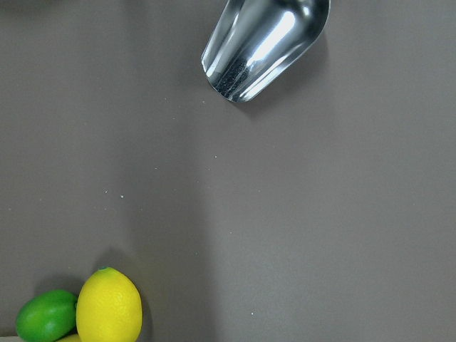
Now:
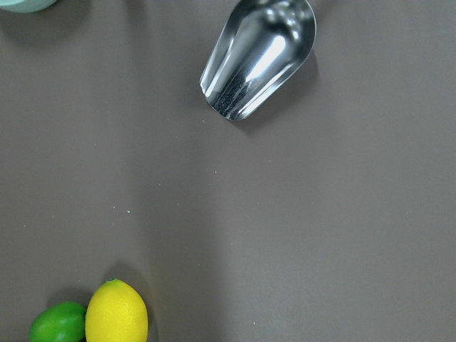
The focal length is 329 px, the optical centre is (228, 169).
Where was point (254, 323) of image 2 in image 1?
[251, 313]
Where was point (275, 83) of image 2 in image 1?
[282, 64]
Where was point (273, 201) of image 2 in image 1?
[275, 189]
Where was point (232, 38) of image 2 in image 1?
[237, 12]
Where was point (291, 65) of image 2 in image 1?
[300, 44]
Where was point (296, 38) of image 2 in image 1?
[307, 15]
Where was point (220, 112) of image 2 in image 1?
[222, 93]
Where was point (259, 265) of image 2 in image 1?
[259, 254]
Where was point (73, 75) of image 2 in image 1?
[61, 47]
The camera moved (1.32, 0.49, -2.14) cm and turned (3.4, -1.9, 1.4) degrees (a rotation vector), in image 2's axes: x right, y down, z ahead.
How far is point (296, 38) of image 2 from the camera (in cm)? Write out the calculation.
In image 1: (307, 15)
Lens distortion: small
With the camera's turn undone = (307, 15) rotated by (-3.4, 1.9, -1.4) degrees = (313, 35)
Shift in x = 313 - 296 = 17 px
Pixels from centre = 313 - 228 = 85 px
Depth = (focal length · move right - pixels from centre · move ahead) / shift = (329 · 1.32 - 85 · (-2.14)) / 17 = (434.28 - (-181.9)) / 17 = 616.18 / 17 = 36.2 cm
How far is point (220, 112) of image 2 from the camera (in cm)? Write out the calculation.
In image 1: (222, 93)
Lens distortion: small
With the camera's turn undone = (222, 93) rotated by (-3.4, 1.9, -1.4) degrees = (231, 113)
Shift in x = 231 - 220 = 11 px
Pixels from centre = 231 - 228 = 3 px
Depth = (focal length · move right - pixels from centre · move ahead) / shift = (329 · 1.32 - 3 · (-2.14)) / 11 = (434.28 - (-6.42)) / 11 = 440.7 / 11 = 40.1 cm
